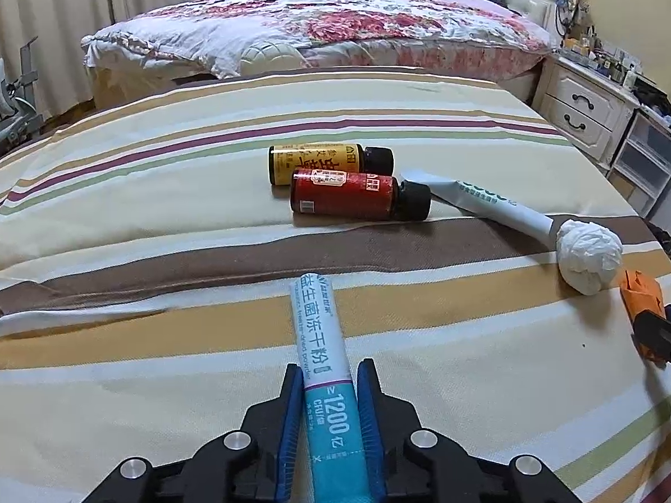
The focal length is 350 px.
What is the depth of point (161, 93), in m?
0.299
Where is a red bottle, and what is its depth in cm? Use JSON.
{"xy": [352, 193], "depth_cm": 16.5}
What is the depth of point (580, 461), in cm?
10.3
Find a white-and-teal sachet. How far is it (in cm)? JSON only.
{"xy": [324, 360], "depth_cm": 11.9}
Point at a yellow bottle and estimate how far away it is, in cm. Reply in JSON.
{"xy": [318, 163], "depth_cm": 18.2}
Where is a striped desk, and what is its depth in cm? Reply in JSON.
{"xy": [100, 250], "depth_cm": 16.5}
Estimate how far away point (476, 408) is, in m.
0.121
